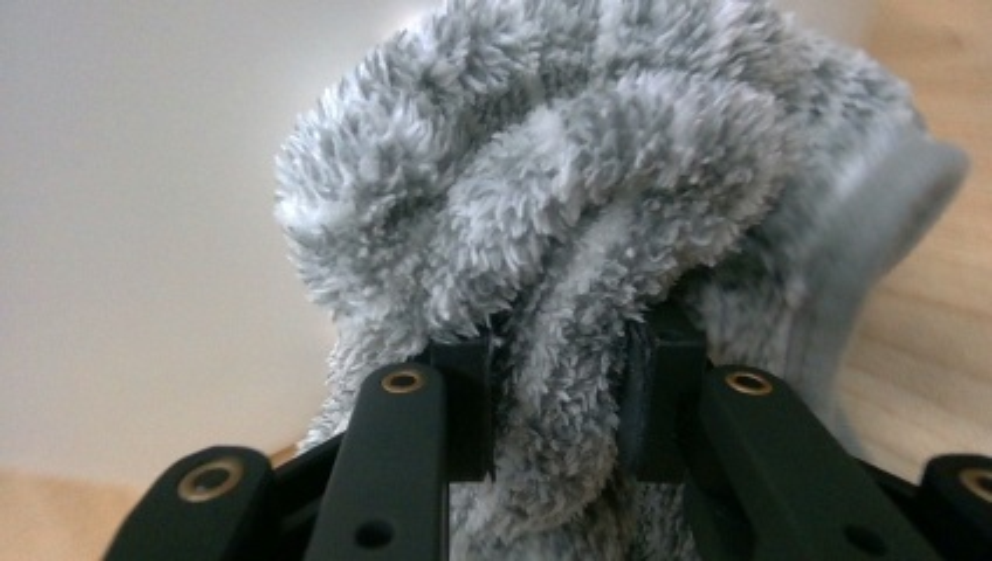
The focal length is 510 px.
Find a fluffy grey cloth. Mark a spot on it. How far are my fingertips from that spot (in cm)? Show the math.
Where the fingertips would meet: pixel (535, 309), depth ≈ 11.2 cm
Fluffy grey cloth: pixel (586, 185), depth ≈ 7.3 cm
Ahead = object depth − fingertip depth = 7.3 − 11.2 = -3.9 cm
Right of the fingertips ≈ 0.4 cm
Down from the fingertips ≈ -2.0 cm
Distance = √(ahead² + right² + down²) = √((-3.9)² + 0.4² + (-2.0)²) = 4.4 cm
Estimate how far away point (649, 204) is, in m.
0.077
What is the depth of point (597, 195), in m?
0.074
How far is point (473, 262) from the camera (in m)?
0.075
